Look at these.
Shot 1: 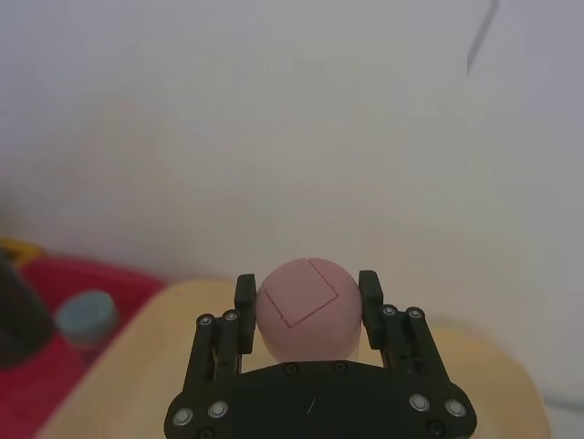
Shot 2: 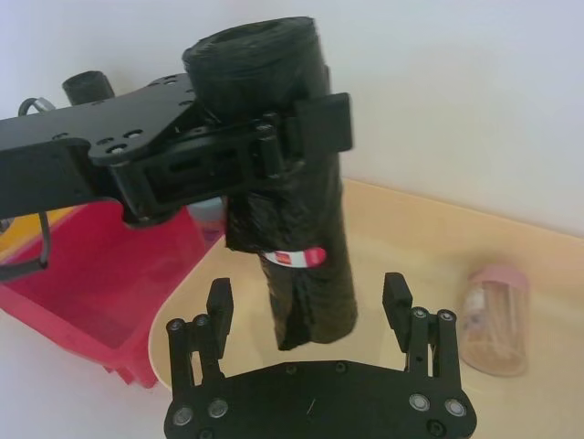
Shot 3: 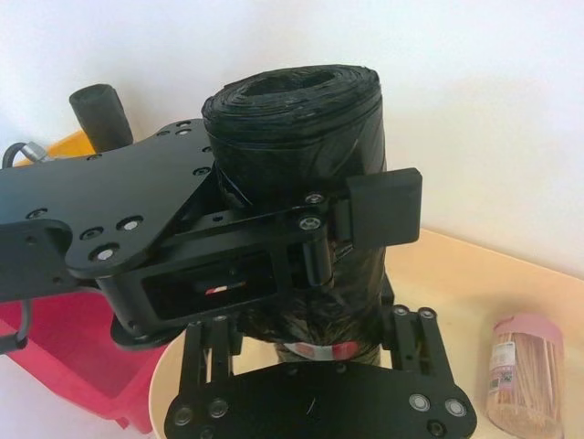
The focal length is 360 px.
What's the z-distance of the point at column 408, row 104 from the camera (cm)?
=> 27.0
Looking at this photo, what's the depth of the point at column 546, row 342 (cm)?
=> 27.4
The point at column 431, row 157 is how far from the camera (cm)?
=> 28.9
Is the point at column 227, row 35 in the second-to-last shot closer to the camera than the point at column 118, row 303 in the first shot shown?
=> Yes
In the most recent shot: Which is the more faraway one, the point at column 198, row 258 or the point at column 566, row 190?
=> point at column 566, row 190
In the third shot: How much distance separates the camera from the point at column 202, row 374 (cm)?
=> 12.6
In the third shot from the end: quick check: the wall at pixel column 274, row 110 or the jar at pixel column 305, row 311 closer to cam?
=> jar
